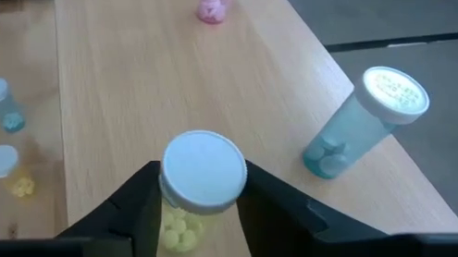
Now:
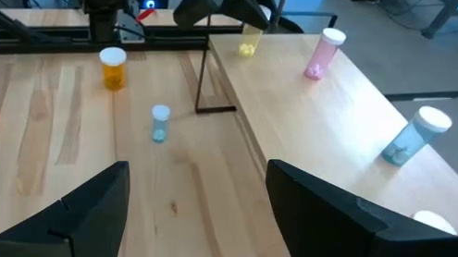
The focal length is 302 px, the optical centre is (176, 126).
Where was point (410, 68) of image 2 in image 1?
[386, 12]
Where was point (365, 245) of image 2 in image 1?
on the gripper
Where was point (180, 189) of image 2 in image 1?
[31, 202]
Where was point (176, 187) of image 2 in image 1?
[24, 199]
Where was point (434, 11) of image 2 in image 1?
out of view
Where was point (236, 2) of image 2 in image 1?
out of view
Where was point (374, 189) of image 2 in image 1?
hidden
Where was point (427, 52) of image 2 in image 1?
out of view
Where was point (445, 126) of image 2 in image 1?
[412, 109]
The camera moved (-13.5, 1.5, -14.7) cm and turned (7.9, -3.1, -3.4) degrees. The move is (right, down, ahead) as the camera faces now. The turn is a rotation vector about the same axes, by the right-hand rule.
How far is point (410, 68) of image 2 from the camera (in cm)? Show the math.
Match in image 1: (386, 12)
Lens distortion: small
With the camera's turn undone = (386, 12) rotated by (-7.9, 3.1, 3.4) degrees = (408, 67)
Disparity in x = 408 - 410 = -2 px, too small to triangulate
Depth: about 235.3 cm
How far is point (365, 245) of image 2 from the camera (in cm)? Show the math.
Match in image 1: it moves with the camera, so can't triangulate
Depth: about 6.0 cm
